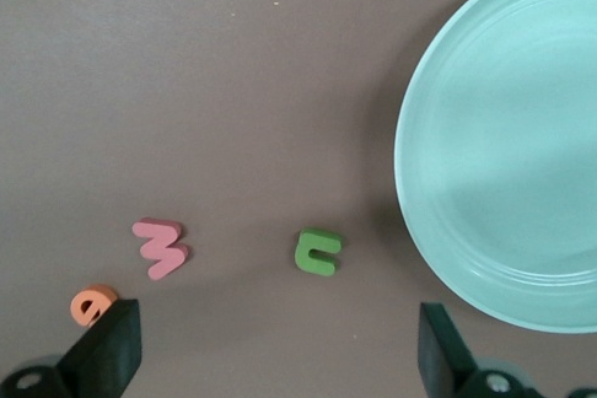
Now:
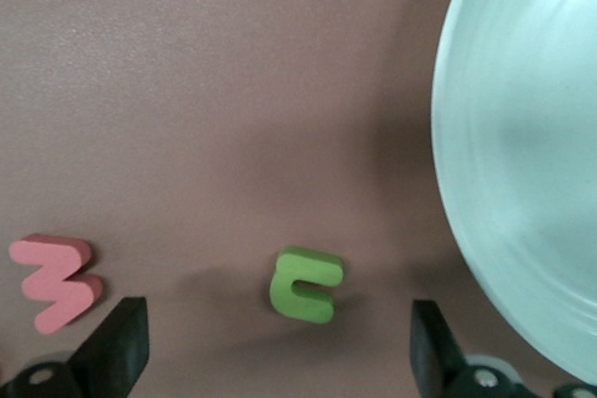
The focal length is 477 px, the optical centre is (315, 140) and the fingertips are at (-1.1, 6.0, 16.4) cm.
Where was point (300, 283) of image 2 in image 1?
[314, 251]
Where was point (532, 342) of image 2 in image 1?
[446, 282]
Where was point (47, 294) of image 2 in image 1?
[155, 255]
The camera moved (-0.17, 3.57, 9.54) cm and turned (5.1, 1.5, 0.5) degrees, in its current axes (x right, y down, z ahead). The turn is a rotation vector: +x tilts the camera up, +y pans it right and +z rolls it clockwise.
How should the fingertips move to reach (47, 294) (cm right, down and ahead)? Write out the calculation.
In image 1: (155, 255)
Lens distortion: small
With the camera's turn undone = (155, 255) rotated by (-5.1, -1.5, -0.5) degrees = (138, 304)
Shift in x = 138 - 47 = 91 px
Pixels from centre = 138 - 315 = -177 px
Depth = (focal length * move right - pixels from centre * move ahead) / shift = (477 * (-0.17) - (-177) * 9.54) / 91 = (-81.09 - (-1688.58)) / 91 = 1607.49 / 91 = 17.7 cm
Right of the camera: about -10.1 cm
Down from the camera: about 5.8 cm
From the fingertips = (right, down, depth) - fingertips = (-10.1, 5.8, 17.7) - (-1.1, 6.0, 16.4) = (-9.0, -0.2, 1.3) cm
Between the fingers? no
